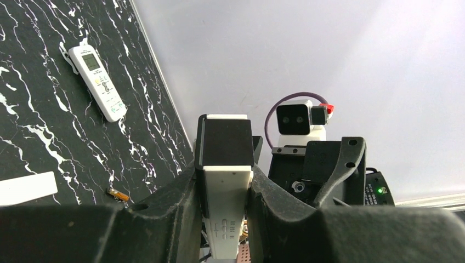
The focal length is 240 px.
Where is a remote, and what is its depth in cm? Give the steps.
Location: (83, 54)
Opposite edges: (78, 46), (120, 118)
Span in the image = sqrt((120 - 78)**2 + (118 - 46)**2) = 83 px
Real span ~ 13.2 cm
Distance = focal length * real span / span in the image = 240 * 13.2 / 83 = 38.2 cm
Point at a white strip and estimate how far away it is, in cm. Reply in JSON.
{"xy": [26, 188], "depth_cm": 27.2}
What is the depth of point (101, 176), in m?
0.382
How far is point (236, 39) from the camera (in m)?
0.665
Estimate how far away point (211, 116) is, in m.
0.106
